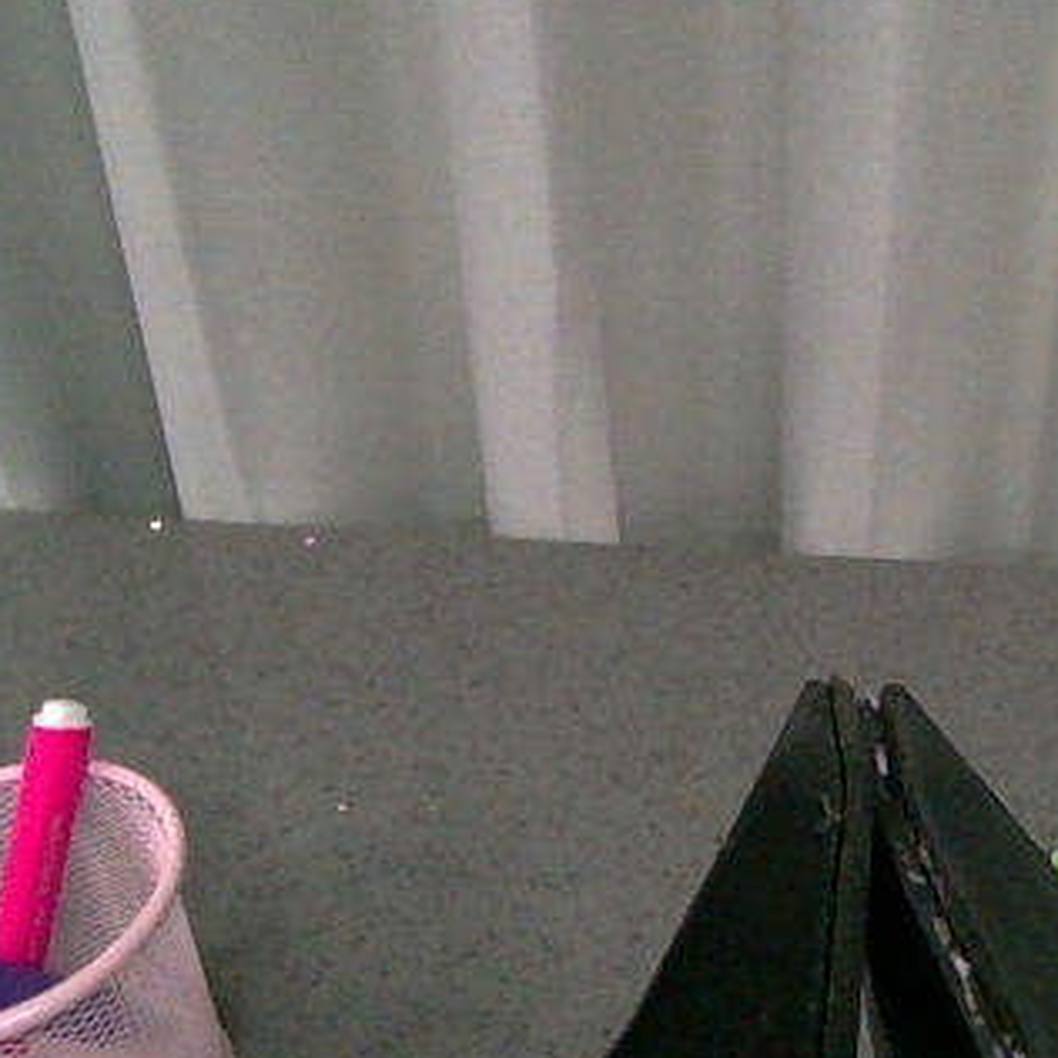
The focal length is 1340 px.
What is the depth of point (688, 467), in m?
0.646
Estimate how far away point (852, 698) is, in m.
0.097
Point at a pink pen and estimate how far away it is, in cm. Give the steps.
Pixel: (55, 768)
Edges: (17, 961), (66, 702)
Span in pixels = sqrt((66 - 17)**2 + (961 - 702)**2) = 264 px
Actual span ~ 6.5 cm
Distance = focal length * actual span / span in pixels = 1340 * 6.5 / 264 = 33.0 cm
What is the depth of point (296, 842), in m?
0.473
